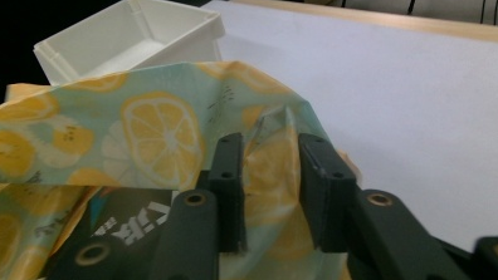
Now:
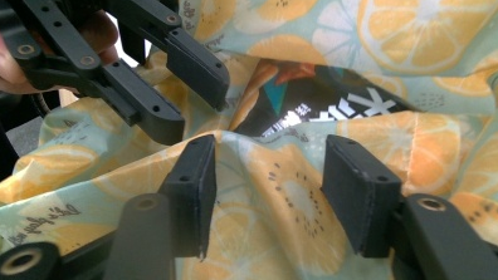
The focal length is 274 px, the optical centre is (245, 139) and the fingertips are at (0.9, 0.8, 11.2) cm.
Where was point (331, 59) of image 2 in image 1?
[123, 183]
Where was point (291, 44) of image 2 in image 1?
[92, 174]
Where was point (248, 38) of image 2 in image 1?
[61, 172]
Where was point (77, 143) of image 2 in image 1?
out of view
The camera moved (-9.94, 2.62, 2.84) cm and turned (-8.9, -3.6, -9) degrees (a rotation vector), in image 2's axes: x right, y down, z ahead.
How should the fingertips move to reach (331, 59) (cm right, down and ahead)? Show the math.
In image 1: (123, 183)
Lens distortion: small
Without the rotation = (123, 183) rotated by (8.9, 3.6, 9) degrees = (142, 122)
Disparity in x = 142 - 331 = -189 px
Pixels from centre = 142 - 245 = -103 px
Depth = (focal length * move right - pixels from centre * move ahead) / disparity = (274 * (-9.94) - (-103) * 2.84) / (-189) = (-2723.56 - (-292.52)) / (-189) = -2431.04 / (-189) = 12.9 cm
Right of the camera = (x - centre x) * depth / focal length = (331 - 245) * 12.9 / 274 = 4.0 cm
Down from the camera = (y - centre y) * depth / focal length = (59 - 139) * 12.9 / 274 = -3.8 cm
Offset = (right, down, depth) - fingertips = (4.0, -3.8, 12.9) - (0.9, 0.8, 11.2) = (3.1, -4.6, 1.7) cm
Between the fingers? no
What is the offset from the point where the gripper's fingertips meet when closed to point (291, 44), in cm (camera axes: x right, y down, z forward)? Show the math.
In image 1: (92, 174)
Lens distortion: small
Without the rotation = (92, 174) rotated by (8.9, 3.6, 9) degrees = (114, 109)
Disparity in x = 114 - 291 = -177 px
Pixels from centre = 114 - 245 = -131 px
Depth = (focal length * move right - pixels from centre * move ahead) / disparity = (274 * (-9.94) - (-131) * 2.84) / (-177) = (-2723.56 - (-372.04)) / (-177) = -2351.52 / (-177) = 13.3 cm
Right of the camera = (x - centre x) * depth / focal length = (291 - 245) * 13.3 / 274 = 2.2 cm
Down from the camera = (y - centre y) * depth / focal length = (44 - 139) * 13.3 / 274 = -4.6 cm
Offset = (right, down, depth) - fingertips = (2.2, -4.6, 13.3) - (0.9, 0.8, 11.2) = (1.3, -5.4, 2.1) cm
Between the fingers? no
